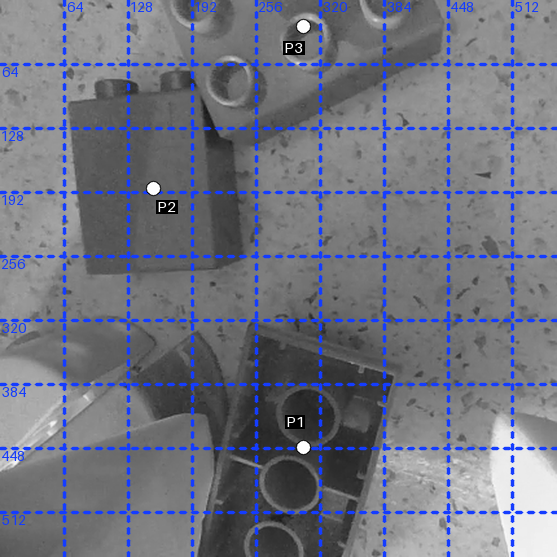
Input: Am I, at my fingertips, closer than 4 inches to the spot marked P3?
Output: Yes
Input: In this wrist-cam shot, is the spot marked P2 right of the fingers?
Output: No
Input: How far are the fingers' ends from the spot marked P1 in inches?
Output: 0.6 inches
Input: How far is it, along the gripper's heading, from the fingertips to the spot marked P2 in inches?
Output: 1.3 inches
